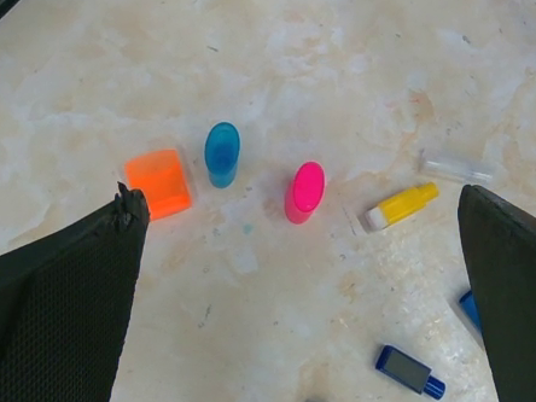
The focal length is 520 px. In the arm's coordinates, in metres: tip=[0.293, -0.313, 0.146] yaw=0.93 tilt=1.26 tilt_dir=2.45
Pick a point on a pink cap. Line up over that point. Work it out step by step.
Pink cap: pixel (306, 192)
Going straight down, the gripper lands at: (270, 262)
Gap right in the image ≈ 0.013 m
Gap up in the image ≈ 0.029 m
Image right, in the arm's axes = (cos(yaw), sin(yaw)) = (cos(0.93), sin(0.93)) = (0.598, 0.802)
Image up, in the arm's axes = (-sin(yaw), cos(yaw)) = (-0.802, 0.598)
Move = gap right × image right + gap up × image up = 0.013 × (0.598, 0.802) + 0.029 × (-0.802, 0.598) = (-0.015, 0.028) m
Target = tip + move = (0.293, -0.313) + (-0.015, 0.028) = (0.278, -0.285) m
Distance to move = √((-0.015)² + 0.028²) = 0.032 m
Lined up before moving (within 0.02 m)? 0.032 ≥ 0.02, so no
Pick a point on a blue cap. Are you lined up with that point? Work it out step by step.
Blue cap: pixel (222, 153)
Going straight down, the gripper lands at: (270, 262)
Gap right in the image ≈ -0.027 m
Gap up in the image ≈ 0.046 m
Image right, in the arm's axes = (cos(yaw), sin(yaw)) = (cos(0.93), sin(0.93)) = (0.598, 0.802)
Image up, in the arm's axes = (-sin(yaw), cos(yaw)) = (-0.802, 0.598)
Move = gap right × image right + gap up × image up = -0.027 × (0.598, 0.802) + 0.046 × (-0.802, 0.598) = (-0.053, 0.006) m
Target = tip + move = (0.293, -0.313) + (-0.053, 0.006) = (0.240, -0.307) m
Distance to move = √((-0.053)² + 0.006²) = 0.053 m
Lined up (within 0.02 m)? 0.053 ≥ 0.02, so no
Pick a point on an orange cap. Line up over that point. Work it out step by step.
Orange cap: pixel (157, 184)
Going straight down, the gripper lands at: (270, 262)
Gap right in the image ≈ -0.059 m
Gap up in the image ≈ 0.035 m
Image right, in the arm's axes = (cos(yaw), sin(yaw)) = (cos(0.93), sin(0.93)) = (0.598, 0.802)
Image up, in the arm's axes = (-sin(yaw), cos(yaw)) = (-0.802, 0.598)
Move = gap right × image right + gap up × image up = -0.059 × (0.598, 0.802) + 0.035 × (-0.802, 0.598) = (-0.063, -0.026) m
Target = tip + move = (0.293, -0.313) + (-0.063, -0.026) = (0.230, -0.339) m
Distance to move = √((-0.063)² + (-0.026)²) = 0.068 m
Lined up before moving (within 0.02 m)? 0.068 ≥ 0.02, so no
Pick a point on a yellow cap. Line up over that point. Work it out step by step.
Yellow cap: pixel (400, 205)
Going straight down, the gripper lands at: (270, 262)
Gap right in the image ≈ 0.067 m
Gap up in the image ≈ 0.029 m
Image right, in the arm's axes = (cos(yaw), sin(yaw)) = (cos(0.93), sin(0.93)) = (0.598, 0.802)
Image up, in the arm's axes = (-sin(yaw), cos(yaw)) = (-0.802, 0.598)
Move = gap right × image right + gap up × image up = 0.067 × (0.598, 0.802) + 0.029 × (-0.802, 0.598) = (0.017, 0.071) m
Target = tip + move = (0.293, -0.313) + (0.017, 0.071) = (0.310, -0.242) m
Distance to move = √(0.017² + 0.071²) = 0.073 m
Lined up before moving (within 0.02 m)? 0.073 ≥ 0.02, so no
